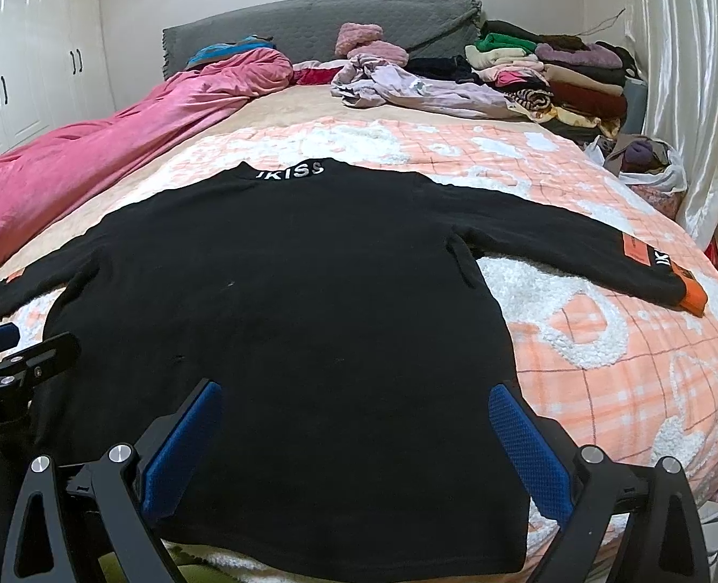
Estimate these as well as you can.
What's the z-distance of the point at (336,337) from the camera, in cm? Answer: Close to 22.1 centimetres.
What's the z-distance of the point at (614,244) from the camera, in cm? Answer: Close to 30.3 centimetres.
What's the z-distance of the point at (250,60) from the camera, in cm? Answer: Close to 131.5 centimetres.
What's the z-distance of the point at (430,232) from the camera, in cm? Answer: Close to 30.8 centimetres.
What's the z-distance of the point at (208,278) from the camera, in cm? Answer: Close to 26.9 centimetres.
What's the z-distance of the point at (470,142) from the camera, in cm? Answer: Close to 59.5 centimetres.
